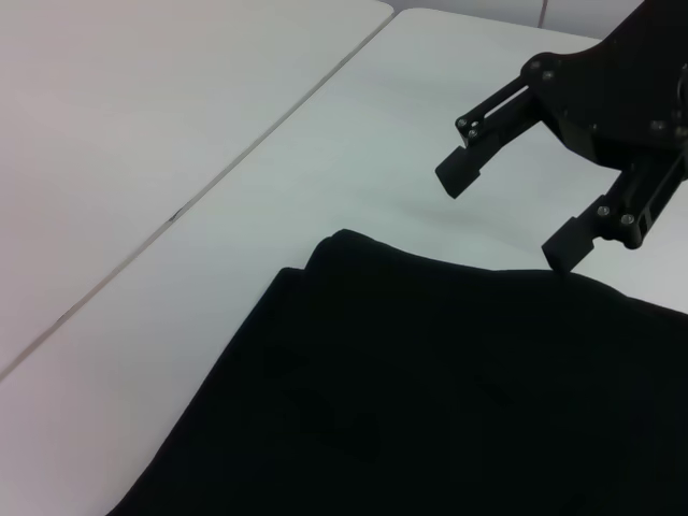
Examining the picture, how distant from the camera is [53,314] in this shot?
1.250 ft

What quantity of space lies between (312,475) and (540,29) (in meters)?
0.590

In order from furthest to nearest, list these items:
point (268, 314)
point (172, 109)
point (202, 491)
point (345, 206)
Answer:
point (172, 109) > point (345, 206) > point (268, 314) > point (202, 491)

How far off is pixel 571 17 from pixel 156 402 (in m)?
0.601

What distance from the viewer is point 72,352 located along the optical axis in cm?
35.9

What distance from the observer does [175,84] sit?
23.79 inches

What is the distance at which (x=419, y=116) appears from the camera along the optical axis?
1.873 ft

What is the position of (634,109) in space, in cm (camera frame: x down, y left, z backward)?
(-5.7, -11.1, -24.7)

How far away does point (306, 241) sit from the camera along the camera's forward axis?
0.436 m

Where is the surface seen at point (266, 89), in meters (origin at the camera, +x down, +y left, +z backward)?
(-0.157, 0.065, -0.602)

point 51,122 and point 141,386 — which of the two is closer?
point 141,386

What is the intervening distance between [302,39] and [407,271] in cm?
38.9

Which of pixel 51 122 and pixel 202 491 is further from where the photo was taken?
pixel 51 122

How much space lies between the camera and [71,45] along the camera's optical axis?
0.661 metres

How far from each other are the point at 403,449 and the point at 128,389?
0.144 m

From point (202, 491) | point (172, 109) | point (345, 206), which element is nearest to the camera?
point (202, 491)

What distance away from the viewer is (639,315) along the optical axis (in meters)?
0.364

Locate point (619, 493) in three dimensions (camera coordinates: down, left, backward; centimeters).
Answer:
(10.4, -12.6, -29.4)

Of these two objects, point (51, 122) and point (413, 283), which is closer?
point (413, 283)

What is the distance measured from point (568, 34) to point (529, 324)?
1.526 feet

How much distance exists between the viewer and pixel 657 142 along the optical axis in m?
0.241

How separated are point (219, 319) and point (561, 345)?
19.0cm

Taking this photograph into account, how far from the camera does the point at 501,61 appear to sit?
2.152 ft
